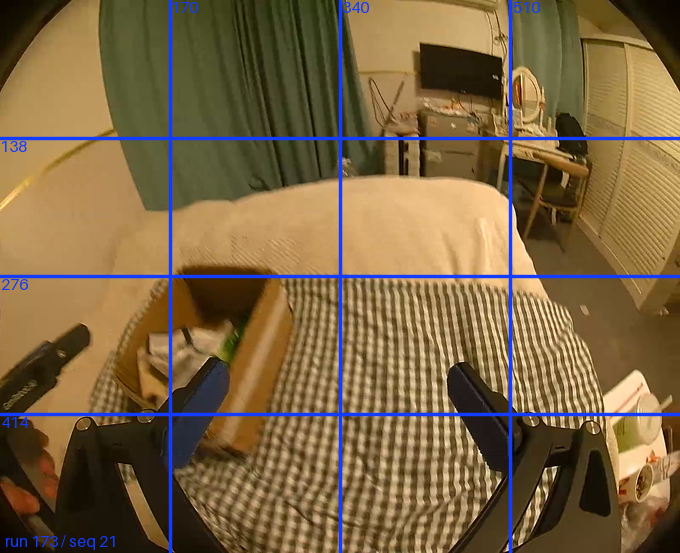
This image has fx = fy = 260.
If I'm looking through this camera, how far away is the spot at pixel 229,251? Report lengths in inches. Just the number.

23.7

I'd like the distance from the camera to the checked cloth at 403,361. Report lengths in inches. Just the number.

15.0

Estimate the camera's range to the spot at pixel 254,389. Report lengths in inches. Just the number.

12.0

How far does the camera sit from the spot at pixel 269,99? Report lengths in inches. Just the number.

57.4

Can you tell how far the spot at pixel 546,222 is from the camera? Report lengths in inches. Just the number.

55.0

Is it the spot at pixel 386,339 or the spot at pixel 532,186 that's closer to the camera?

spot at pixel 386,339

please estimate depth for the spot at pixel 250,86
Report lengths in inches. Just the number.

53.0

